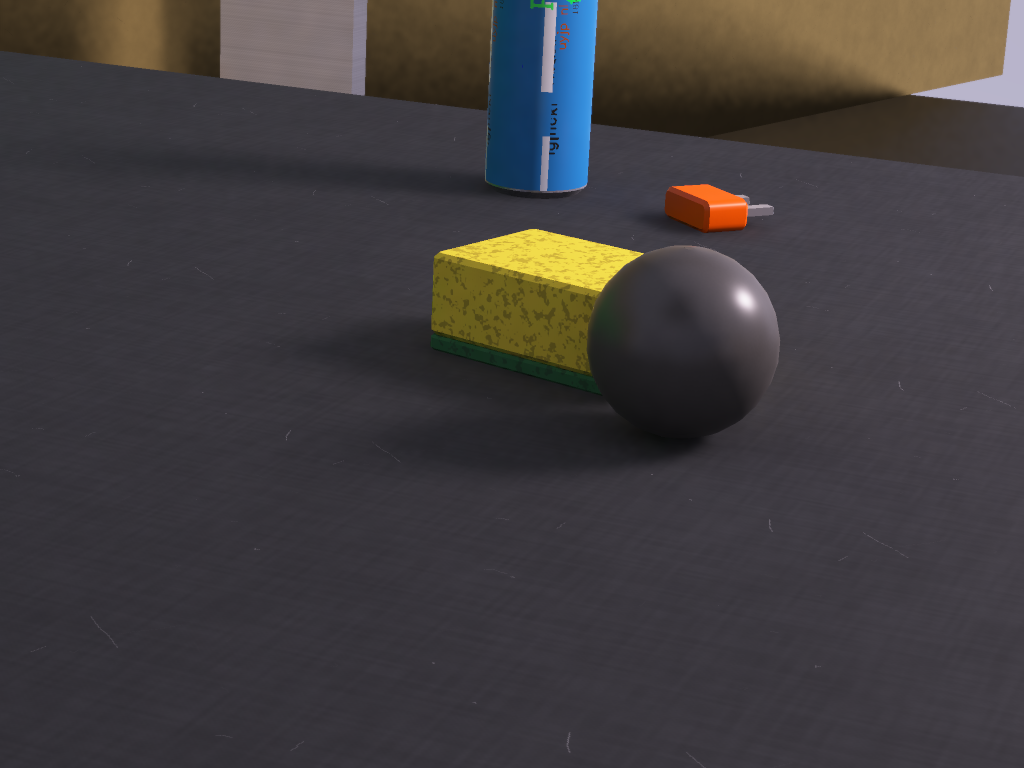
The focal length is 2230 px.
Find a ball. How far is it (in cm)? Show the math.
Location: (683, 342)
Edges: (683, 245), (683, 438)
Size in the image = 438 - 245 = 193 px
Real size ≈ 6.6 cm
Depth = focal length × real size / size in the image = 2230 × 6.6 / 193 = 76.3 cm
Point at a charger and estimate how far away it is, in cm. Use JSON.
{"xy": [711, 208], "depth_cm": 107.3}
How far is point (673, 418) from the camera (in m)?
0.75
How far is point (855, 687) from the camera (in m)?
0.59
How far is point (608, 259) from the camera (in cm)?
85.9
